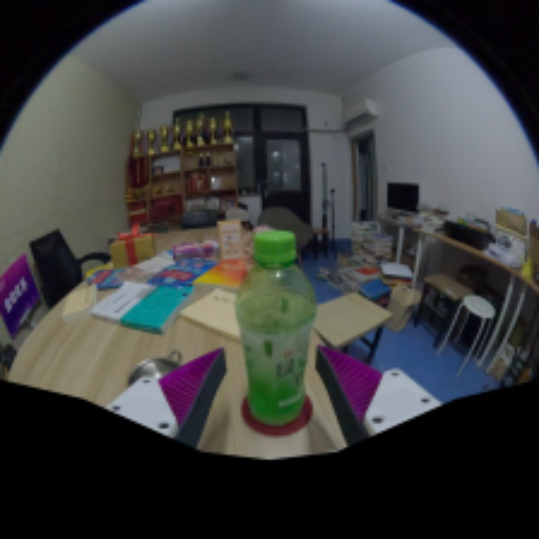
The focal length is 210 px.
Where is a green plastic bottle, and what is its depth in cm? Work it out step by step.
Pixel: (275, 301)
Opposite edges: (241, 328), (311, 328)
Apparent size = 311 − 241 = 70 px
Physical size ≈ 4.6 cm
Depth = focal length × physical size ÷ apparent size = 210 × 4.6 ÷ 70 = 13.8 cm
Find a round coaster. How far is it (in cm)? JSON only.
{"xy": [301, 419], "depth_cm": 19.9}
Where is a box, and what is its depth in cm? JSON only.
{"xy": [133, 249], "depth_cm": 71.5}
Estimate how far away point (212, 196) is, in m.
3.028
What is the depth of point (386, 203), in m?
2.523
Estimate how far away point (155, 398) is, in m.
0.073
